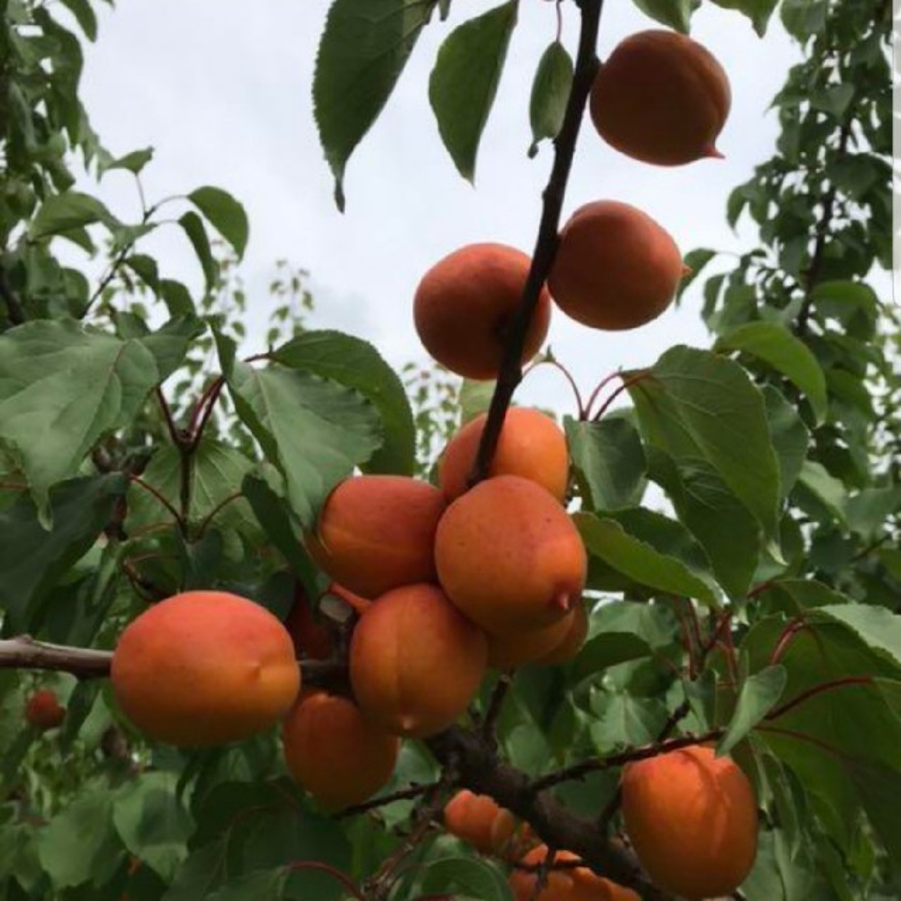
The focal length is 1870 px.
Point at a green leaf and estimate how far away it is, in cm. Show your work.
Position in the image: (303, 427)
Edge pixels: (217, 334), (348, 475)
Apparent span = sqrt((348 - 217)^2 + (475 - 334)^2) = 192 px
True span ≈ 6.0 cm
Depth = focal length * true span / apparent span = 1870 * 6.0 / 192 = 58.4 cm
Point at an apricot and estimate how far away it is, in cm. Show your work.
Position in the image: (204, 669)
Edge pixels: (111, 675), (296, 665)
Apparent span = sqrt((296 - 111)^2 + (675 - 665)^2) = 185 px
True span ≈ 5.3 cm
Depth = focal length * true span / apparent span = 1870 * 5.3 / 185 = 53.6 cm
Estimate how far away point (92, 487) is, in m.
0.63
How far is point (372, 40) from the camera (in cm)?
56.5
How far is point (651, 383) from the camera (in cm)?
63.5
